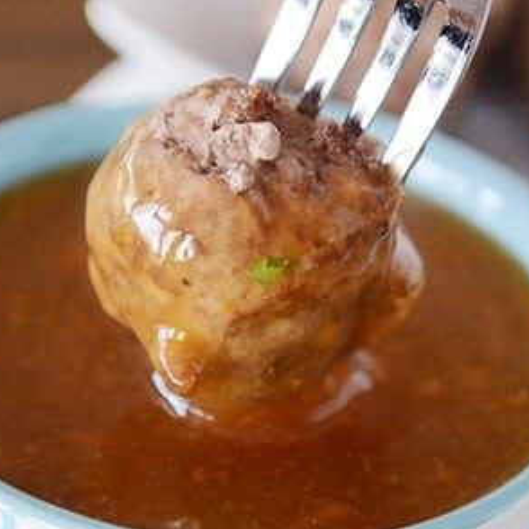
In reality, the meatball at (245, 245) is 4 centimetres wide.
